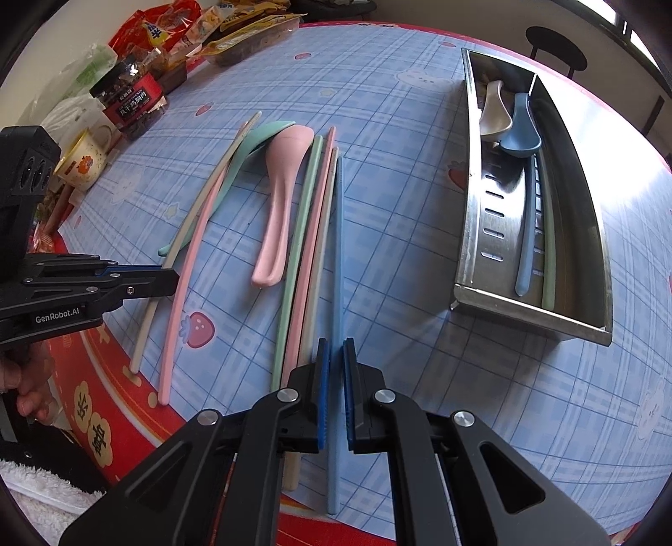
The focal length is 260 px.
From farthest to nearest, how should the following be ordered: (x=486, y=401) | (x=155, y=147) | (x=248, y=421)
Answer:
(x=155, y=147)
(x=486, y=401)
(x=248, y=421)

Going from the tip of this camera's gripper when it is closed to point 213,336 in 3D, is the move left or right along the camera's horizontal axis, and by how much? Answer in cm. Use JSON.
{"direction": "left", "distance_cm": 7.7}

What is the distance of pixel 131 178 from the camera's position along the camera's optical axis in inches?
9.41

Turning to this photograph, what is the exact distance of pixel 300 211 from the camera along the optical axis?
15.9cm

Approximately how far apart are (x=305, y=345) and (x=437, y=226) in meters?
0.104

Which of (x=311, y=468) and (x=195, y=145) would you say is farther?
(x=195, y=145)

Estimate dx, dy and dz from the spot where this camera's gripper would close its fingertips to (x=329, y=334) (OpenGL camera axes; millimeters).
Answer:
(-4, 7, -7)

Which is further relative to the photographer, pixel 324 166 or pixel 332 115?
pixel 332 115

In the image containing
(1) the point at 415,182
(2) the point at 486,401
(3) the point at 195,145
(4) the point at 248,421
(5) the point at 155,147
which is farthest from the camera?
(5) the point at 155,147

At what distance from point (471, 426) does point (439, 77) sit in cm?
31.7

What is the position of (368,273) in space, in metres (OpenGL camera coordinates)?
(0.019, 0.003, -0.144)

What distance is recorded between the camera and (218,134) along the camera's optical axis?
222mm

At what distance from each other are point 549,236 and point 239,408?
22.3 cm

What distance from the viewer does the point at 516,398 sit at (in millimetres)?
105

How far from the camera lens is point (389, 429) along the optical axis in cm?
6.9

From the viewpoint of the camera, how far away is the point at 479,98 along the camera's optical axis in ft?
0.602

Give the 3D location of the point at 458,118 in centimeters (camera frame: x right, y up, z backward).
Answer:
(11.0, 14.4, -17.8)

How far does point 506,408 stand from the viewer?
10.4 centimetres

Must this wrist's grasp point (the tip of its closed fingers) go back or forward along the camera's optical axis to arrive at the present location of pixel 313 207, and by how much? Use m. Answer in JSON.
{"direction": "forward", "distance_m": 0.030}

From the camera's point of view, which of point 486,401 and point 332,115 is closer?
point 486,401

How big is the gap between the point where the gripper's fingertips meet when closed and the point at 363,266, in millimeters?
50

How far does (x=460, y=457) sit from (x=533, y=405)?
0.304ft

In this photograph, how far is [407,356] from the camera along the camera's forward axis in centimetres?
12.5

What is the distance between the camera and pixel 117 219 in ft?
0.706

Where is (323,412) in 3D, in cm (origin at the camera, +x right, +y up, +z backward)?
(-0.4, -4.4, -7.8)

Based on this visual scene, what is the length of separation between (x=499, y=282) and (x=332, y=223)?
0.107 m

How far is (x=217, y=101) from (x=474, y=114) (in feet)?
1.007
